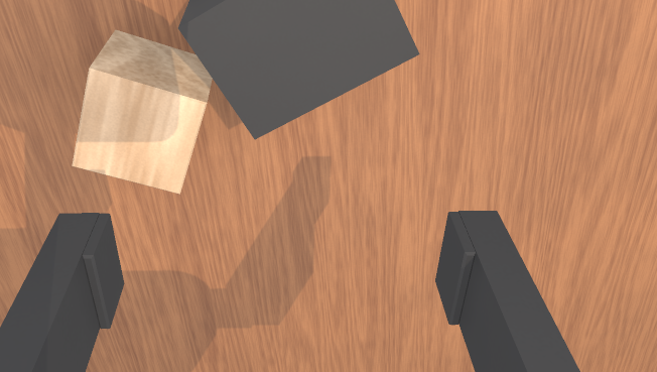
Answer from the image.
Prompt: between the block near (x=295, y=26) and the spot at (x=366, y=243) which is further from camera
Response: the spot at (x=366, y=243)

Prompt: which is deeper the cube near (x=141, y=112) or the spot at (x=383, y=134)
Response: the spot at (x=383, y=134)

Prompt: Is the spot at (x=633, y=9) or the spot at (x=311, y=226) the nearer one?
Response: the spot at (x=633, y=9)

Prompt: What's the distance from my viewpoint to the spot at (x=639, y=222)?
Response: 0.28m

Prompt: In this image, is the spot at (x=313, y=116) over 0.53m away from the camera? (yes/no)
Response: no

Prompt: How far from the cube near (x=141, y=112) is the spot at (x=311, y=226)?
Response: 0.10m

